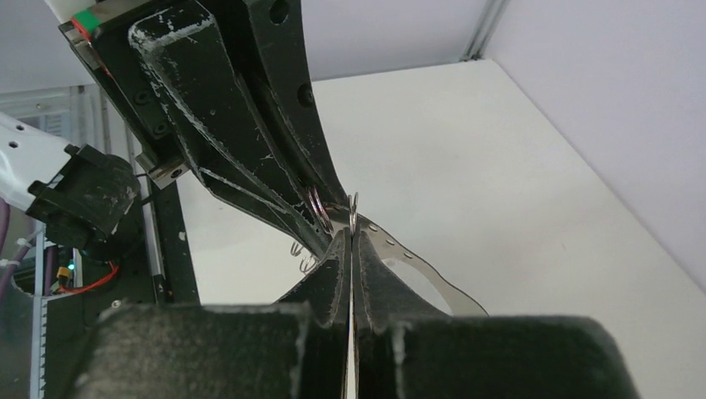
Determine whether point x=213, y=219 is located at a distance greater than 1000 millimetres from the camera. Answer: no
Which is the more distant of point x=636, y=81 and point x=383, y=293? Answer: point x=636, y=81
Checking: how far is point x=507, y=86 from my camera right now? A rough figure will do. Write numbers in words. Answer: seven hundred seventy-six millimetres
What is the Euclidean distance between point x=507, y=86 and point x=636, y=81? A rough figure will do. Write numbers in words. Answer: two hundred forty-one millimetres
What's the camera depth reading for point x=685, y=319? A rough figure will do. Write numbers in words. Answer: five hundred twenty-six millimetres
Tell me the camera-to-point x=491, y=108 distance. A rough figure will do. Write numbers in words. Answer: seven hundred twenty-seven millimetres
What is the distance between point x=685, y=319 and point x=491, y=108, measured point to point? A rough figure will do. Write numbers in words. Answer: four hundred sixty millimetres
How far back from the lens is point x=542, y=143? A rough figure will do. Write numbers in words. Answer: six hundred ninety-two millimetres
